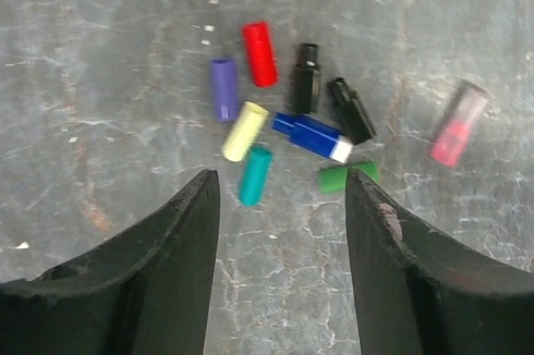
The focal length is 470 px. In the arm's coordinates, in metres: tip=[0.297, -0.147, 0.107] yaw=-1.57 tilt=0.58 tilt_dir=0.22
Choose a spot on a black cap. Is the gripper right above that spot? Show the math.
Black cap: pixel (359, 130)
Spot straight below the gripper: (306, 104)
Offset right in the image ≈ 0.026 m
Offset up in the image ≈ -0.013 m
Image right, in the arm's axes = (cos(yaw), sin(yaw)) = (cos(-1.57), sin(-1.57)) = (0.001, -1.000)
Image up, in the arm's axes = (-sin(yaw), cos(yaw)) = (1.000, 0.001)
Move = offset right * image right + offset up * image up = 0.026 * (0.001, -1.000) + (-0.013) * (1.000, 0.001) = (-0.013, -0.026) m
Target = tip + move = (0.297, -0.147) + (-0.013, -0.026) = (0.284, -0.173) m
Length of the move = sqrt((-0.013)^2 + (-0.026)^2) = 0.029 m
Lined up (within 0.02 m)? 0.029 >= 0.02, so no
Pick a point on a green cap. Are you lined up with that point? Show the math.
Green cap: pixel (332, 175)
Spot straight below the gripper: (306, 104)
Offset right in the image ≈ 0.014 m
Offset up in the image ≈ -0.040 m
Image right, in the arm's axes = (cos(yaw), sin(yaw)) = (cos(-1.57), sin(-1.57)) = (0.001, -1.000)
Image up, in the arm's axes = (-sin(yaw), cos(yaw)) = (1.000, 0.001)
Move = offset right * image right + offset up * image up = 0.014 * (0.001, -1.000) + (-0.040) * (1.000, 0.001) = (-0.040, -0.014) m
Target = tip + move = (0.297, -0.147) + (-0.040, -0.014) = (0.257, -0.161) m
Length of the move = sqrt((-0.040)^2 + (-0.014)^2) = 0.042 m
Lined up (within 0.02 m)? 0.042 >= 0.02, so no
